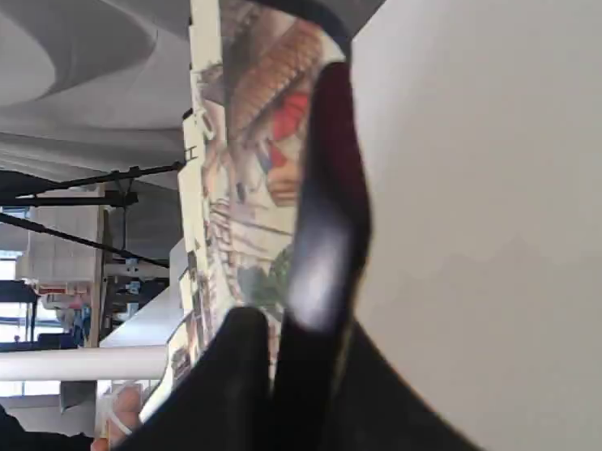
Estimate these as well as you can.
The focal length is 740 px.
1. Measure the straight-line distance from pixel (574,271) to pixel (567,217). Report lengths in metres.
Looks like 0.023 m.
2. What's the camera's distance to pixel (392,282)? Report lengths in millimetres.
I'd say 465 mm.
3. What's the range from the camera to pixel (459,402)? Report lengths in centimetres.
38.3 cm, roughly.
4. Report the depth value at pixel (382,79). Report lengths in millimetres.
The camera is 504 mm from pixel (382,79).
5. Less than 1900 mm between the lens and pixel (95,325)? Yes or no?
no
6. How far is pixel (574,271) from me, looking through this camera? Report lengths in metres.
Depth: 0.306 m.
